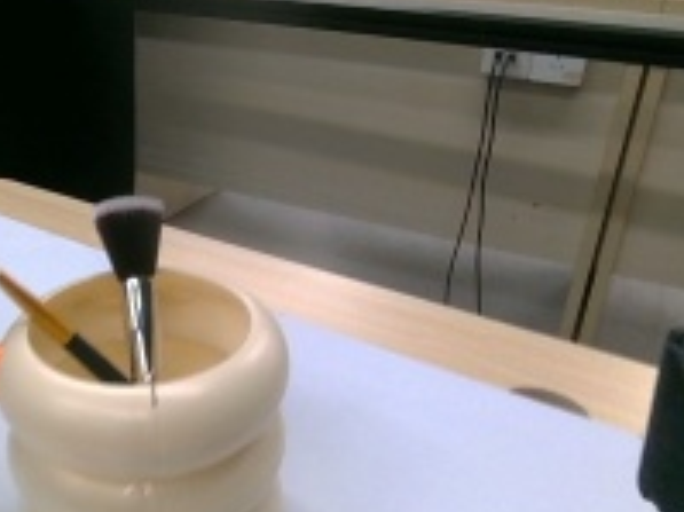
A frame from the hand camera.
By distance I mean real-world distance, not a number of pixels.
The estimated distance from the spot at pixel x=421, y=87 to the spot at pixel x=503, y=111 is 16.3 cm.
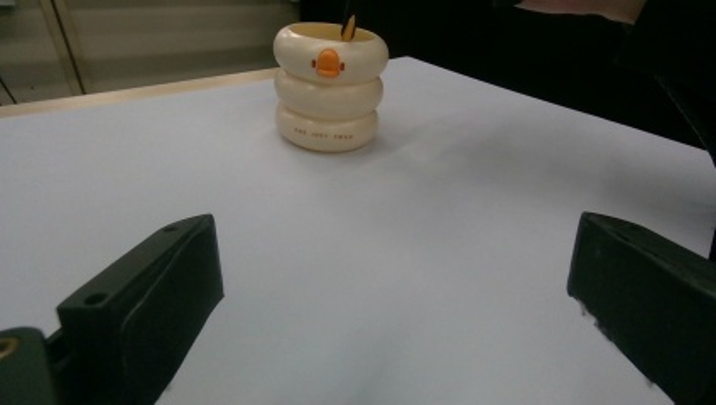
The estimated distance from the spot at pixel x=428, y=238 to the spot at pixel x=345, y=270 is 6.8 cm.
